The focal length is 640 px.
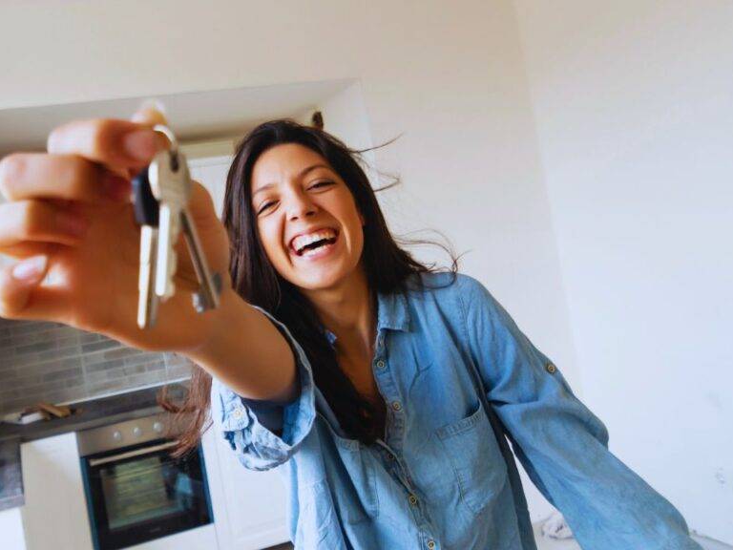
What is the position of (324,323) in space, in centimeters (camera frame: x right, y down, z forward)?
(-7, 8, 109)

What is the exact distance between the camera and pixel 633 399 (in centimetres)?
276

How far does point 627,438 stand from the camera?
2.83 metres

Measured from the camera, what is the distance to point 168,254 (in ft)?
1.23

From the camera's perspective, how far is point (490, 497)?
3.32ft

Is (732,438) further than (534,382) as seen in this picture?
Yes

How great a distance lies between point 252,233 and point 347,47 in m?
1.99

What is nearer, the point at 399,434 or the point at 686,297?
the point at 399,434

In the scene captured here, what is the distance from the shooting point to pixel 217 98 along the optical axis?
276 centimetres

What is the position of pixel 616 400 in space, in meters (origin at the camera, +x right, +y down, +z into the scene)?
(1.09, 0.55, 2.87)

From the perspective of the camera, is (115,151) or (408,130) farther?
(408,130)

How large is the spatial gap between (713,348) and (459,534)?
1.72m

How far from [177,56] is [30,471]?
1.81m

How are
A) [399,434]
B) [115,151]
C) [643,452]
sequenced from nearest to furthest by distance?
[115,151]
[399,434]
[643,452]

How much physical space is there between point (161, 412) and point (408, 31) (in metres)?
2.08

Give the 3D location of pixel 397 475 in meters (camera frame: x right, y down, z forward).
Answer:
(0.05, 0.31, 0.98)

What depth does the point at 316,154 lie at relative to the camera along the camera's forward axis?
1.08 meters

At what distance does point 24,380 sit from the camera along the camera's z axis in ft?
10.9

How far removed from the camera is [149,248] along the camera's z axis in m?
0.39

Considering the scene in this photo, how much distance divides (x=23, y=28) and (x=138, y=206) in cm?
253

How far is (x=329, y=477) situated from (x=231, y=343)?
0.37m

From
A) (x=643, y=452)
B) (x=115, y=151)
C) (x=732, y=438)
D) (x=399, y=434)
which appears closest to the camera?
(x=115, y=151)

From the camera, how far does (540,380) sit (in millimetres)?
1022
